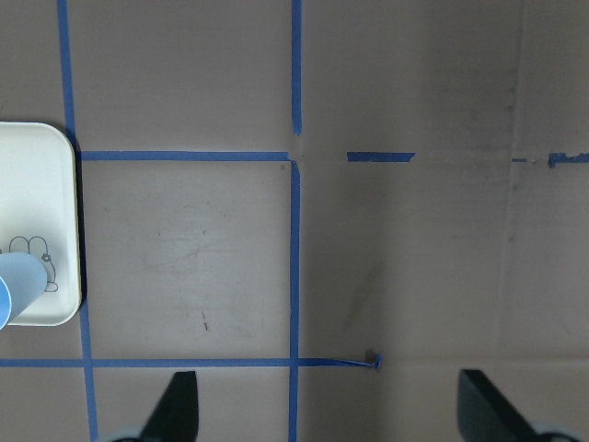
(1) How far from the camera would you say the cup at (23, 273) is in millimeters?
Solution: 434
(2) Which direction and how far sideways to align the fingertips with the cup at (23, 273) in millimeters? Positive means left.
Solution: 292
